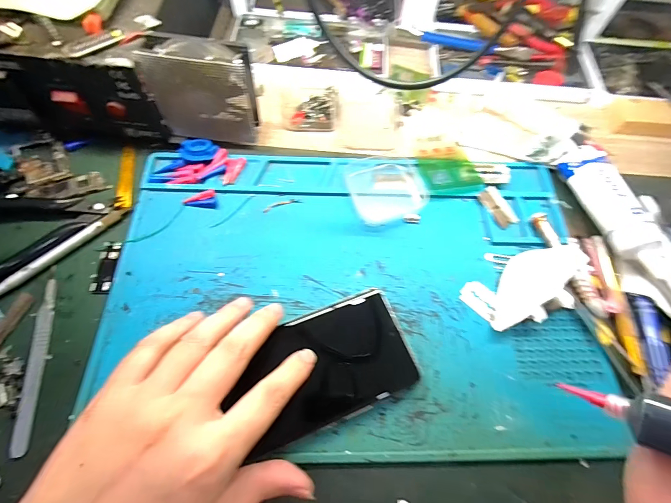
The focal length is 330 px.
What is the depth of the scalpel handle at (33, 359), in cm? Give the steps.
Edge pixels: (54, 278), (17, 458)
Physical size ≈ 13.0 cm
Size in pixels = sqrt((54 - 17)^2 + (458 - 278)^2) = 184 px
Depth = focal length * physical size / size in pixels = 330 * 13.0 / 184 = 23.3 cm
